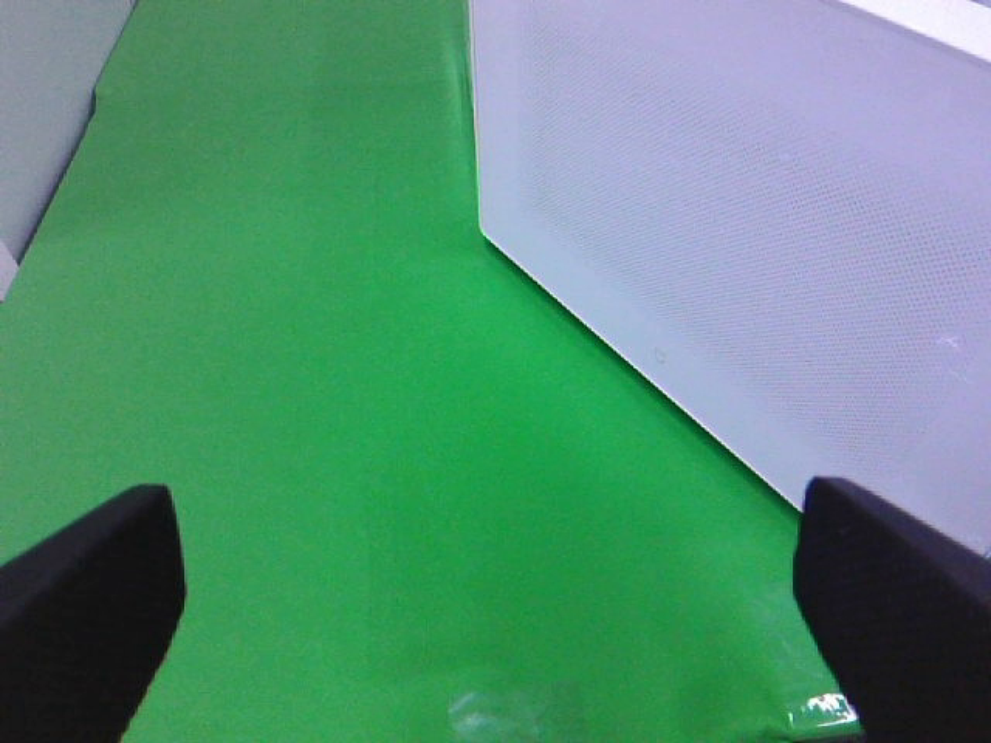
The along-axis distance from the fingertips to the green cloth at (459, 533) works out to 24 centimeters.
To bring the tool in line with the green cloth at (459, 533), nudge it left.
